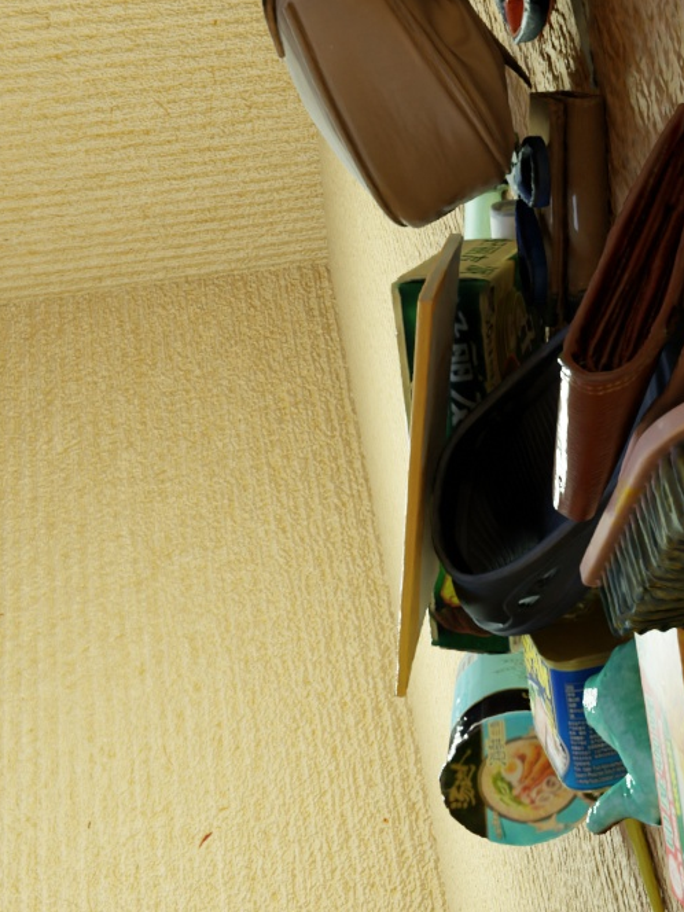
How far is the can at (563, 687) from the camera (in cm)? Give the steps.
Opposite edges: (567, 615), (594, 794)
Physical size ≈ 10.3 cm
Size in the image = √((594 − 567)² + (794 − 615)²) = 181 px
Focal length ≈ 1260 px
Distance from the camera = focal length × physical size / size in the image = 1260 × 10.3 / 181 = 71.7 cm
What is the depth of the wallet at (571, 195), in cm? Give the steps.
Opposite edges: (548, 92), (568, 321)
Physical size ≈ 11.9 cm
Size in the image = √((568 − 548)² + (321 − 92)²) = 230 px
Distance from the camera = focal length × physical size / size in the image = 1260 × 11.9 / 230 = 65.2 cm
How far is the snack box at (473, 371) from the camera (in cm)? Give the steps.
Opposite edges: (457, 237), (499, 651)
Physical size ≈ 26.0 cm
Size in the image = √((499 − 457)² + (651 − 237)²) = 416 px
Distance from the camera = focal length × physical size / size in the image = 1260 × 26.0 / 416 = 78.8 cm
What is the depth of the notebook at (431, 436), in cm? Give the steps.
Opposite edges: (446, 240), (405, 695)
Physical size ≈ 23.8 cm
Size in the image = √((446 − 405)² + (695 − 240)²) = 457 px
Distance from the camera = focal length × physical size / size in the image = 1260 × 23.8 / 457 = 65.6 cm
